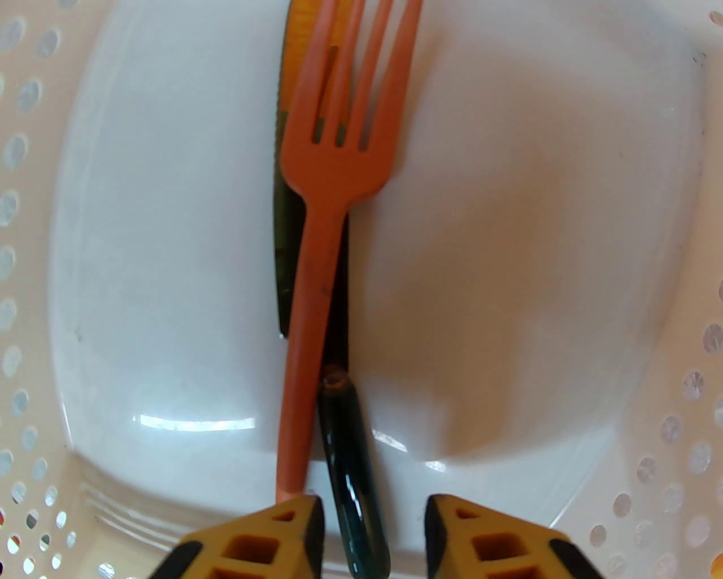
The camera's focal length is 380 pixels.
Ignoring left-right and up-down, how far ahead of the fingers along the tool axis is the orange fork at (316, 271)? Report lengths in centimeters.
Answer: 1.6
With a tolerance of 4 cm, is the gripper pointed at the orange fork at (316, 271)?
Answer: No.
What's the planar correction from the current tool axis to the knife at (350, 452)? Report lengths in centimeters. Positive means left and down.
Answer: +0.6, -1.2
